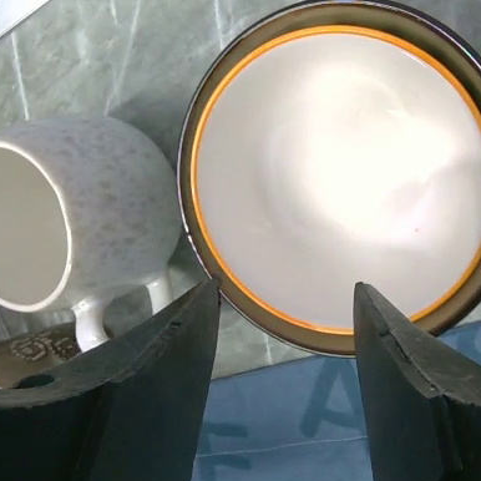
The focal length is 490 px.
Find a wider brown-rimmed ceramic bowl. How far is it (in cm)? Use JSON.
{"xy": [273, 87], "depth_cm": 17.8}
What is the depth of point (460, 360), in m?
0.087
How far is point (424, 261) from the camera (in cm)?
17.6
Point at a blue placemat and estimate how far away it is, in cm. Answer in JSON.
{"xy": [282, 465], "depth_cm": 29.2}
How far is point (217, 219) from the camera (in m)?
0.192
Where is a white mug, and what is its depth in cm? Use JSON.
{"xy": [30, 193], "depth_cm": 25.3}
